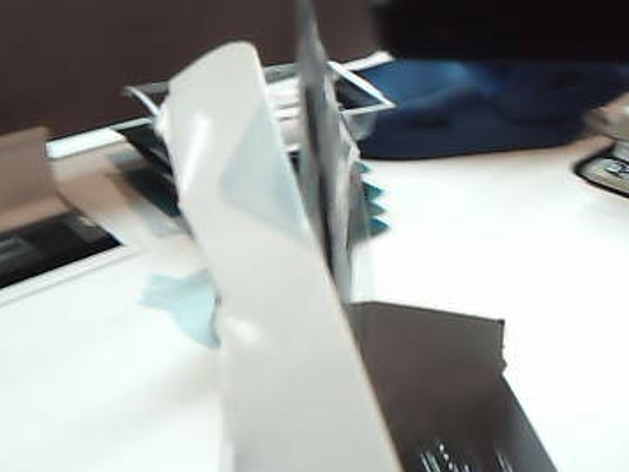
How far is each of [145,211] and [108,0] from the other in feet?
0.534

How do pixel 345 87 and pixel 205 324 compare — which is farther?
pixel 345 87

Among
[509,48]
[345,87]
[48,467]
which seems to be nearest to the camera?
[509,48]

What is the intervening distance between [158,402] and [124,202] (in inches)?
8.62

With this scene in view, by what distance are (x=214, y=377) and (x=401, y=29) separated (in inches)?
13.81

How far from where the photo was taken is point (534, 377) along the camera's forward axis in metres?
0.479

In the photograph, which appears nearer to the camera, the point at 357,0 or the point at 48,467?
the point at 48,467

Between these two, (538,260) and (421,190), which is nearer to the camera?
(538,260)

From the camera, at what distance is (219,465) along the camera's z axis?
40.3 centimetres

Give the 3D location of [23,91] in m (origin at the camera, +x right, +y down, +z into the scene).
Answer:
(-0.216, -0.108, 0.598)

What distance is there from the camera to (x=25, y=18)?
0.573 meters

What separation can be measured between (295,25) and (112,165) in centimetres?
22.6

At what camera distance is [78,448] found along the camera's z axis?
40.6 centimetres

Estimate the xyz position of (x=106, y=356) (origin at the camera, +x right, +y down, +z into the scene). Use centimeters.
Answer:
(-12.1, 7.0, 46.5)

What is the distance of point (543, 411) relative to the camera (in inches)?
17.92

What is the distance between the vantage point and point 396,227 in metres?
0.613

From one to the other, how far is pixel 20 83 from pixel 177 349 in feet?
0.832

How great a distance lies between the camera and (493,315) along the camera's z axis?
1.730ft

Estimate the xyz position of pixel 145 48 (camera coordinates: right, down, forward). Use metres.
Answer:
(-0.138, -0.153, 0.655)

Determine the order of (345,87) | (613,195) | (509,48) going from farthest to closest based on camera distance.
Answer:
1. (613,195)
2. (345,87)
3. (509,48)

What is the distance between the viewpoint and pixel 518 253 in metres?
0.594

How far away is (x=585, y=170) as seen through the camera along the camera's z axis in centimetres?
70.4

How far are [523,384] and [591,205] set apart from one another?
0.804 ft
